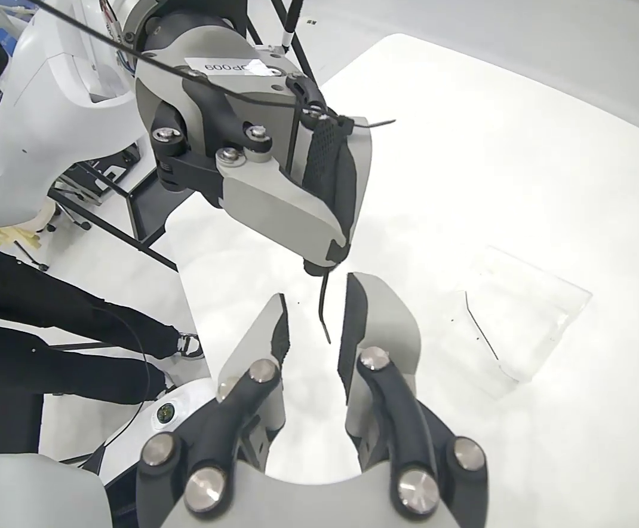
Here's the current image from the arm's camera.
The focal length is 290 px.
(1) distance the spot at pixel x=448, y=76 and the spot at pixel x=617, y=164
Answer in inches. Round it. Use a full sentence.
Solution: The direct distance between the spot at pixel x=448, y=76 and the spot at pixel x=617, y=164 works out to 10 inches.
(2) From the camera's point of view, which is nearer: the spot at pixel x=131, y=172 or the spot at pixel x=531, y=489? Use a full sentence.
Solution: Of the two, the spot at pixel x=131, y=172 and the spot at pixel x=531, y=489, the one nearest the camera is the spot at pixel x=531, y=489.
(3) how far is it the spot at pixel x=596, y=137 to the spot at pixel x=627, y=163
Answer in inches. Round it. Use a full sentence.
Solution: From the spot at pixel x=596, y=137 to the spot at pixel x=627, y=163 it is 2 inches.
